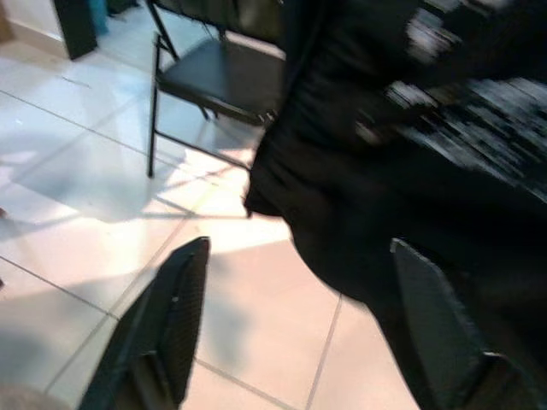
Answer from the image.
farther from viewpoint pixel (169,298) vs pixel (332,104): pixel (332,104)
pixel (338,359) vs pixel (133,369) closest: pixel (133,369)
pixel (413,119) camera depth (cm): 14.4
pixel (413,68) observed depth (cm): 13.8
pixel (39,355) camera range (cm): 75.3
